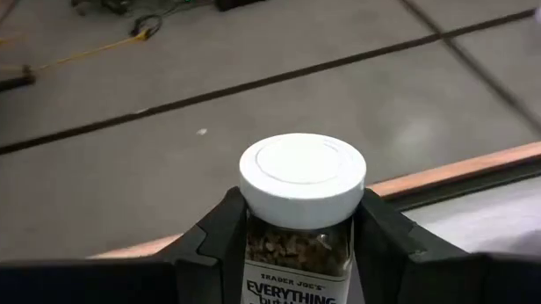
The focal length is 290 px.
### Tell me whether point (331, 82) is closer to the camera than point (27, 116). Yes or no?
Yes

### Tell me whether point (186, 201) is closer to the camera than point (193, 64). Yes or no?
Yes

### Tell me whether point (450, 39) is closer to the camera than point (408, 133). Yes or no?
No

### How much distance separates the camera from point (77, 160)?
5.7 feet

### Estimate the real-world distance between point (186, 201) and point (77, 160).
2.8 feet

